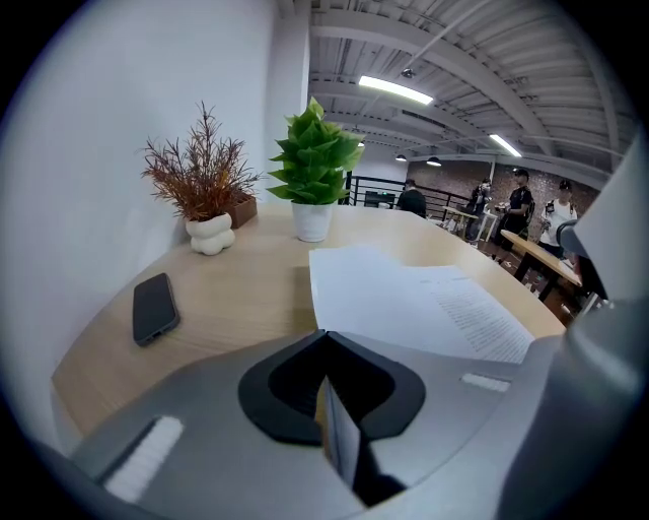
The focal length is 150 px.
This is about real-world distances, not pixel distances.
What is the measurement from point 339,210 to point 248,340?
2.118 ft

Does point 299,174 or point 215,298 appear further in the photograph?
point 299,174

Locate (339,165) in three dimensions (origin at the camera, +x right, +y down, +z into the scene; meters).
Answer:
(0.036, -0.195, 0.299)

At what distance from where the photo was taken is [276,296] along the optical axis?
213 millimetres

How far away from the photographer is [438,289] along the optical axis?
0.208m

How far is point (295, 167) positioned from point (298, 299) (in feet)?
0.874

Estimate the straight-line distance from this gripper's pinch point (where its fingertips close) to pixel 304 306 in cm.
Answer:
9.6

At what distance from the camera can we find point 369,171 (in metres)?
5.057

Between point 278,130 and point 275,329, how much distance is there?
1.405 m

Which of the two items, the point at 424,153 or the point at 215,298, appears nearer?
the point at 215,298

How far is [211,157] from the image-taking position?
0.227 metres

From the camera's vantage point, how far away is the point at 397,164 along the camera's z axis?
4.957 m

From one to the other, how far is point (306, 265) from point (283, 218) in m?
0.324

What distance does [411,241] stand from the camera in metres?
0.418

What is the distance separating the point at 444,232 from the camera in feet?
1.842

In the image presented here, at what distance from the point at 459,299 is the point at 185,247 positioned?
610mm

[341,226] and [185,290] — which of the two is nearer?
[185,290]

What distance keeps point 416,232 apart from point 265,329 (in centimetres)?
56.0

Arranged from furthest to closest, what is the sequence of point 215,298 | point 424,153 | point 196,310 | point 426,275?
1. point 424,153
2. point 426,275
3. point 215,298
4. point 196,310

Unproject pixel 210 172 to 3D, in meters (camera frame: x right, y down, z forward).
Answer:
(-0.215, -0.160, 0.231)

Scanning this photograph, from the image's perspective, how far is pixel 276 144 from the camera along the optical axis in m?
1.047

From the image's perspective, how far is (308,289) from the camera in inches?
9.00

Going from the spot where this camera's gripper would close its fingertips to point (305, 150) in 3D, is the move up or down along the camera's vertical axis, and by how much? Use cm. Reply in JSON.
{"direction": "up", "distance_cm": 24.8}

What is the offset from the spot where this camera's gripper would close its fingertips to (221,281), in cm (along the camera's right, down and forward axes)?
(-18.0, -0.8, 11.9)

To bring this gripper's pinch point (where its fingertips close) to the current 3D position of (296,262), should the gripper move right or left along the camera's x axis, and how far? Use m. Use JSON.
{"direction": "left", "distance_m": 0.059}

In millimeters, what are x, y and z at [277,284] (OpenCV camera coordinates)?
(-72, 47, 234)

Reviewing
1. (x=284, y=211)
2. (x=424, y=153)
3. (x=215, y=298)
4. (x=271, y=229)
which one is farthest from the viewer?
(x=424, y=153)
